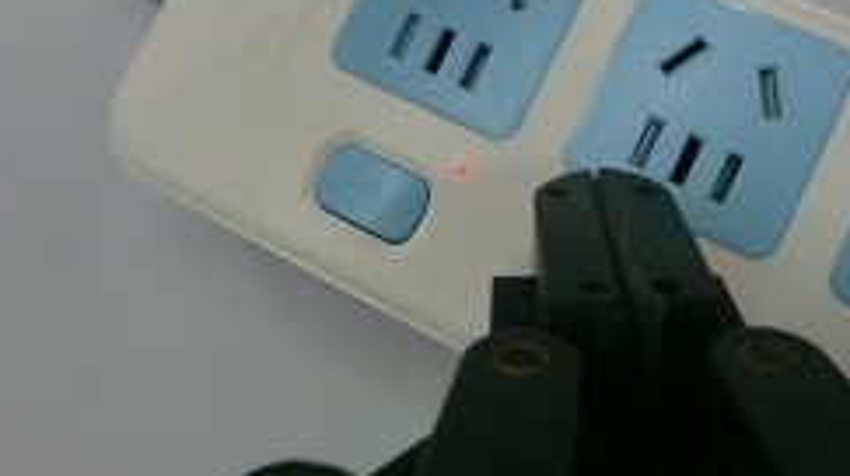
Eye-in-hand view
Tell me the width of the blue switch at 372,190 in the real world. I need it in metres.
0.011 m
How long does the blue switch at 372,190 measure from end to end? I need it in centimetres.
1.8 cm
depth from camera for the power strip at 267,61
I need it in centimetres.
12.4 cm
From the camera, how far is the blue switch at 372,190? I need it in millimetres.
118 mm
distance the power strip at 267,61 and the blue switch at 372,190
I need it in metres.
0.029 m
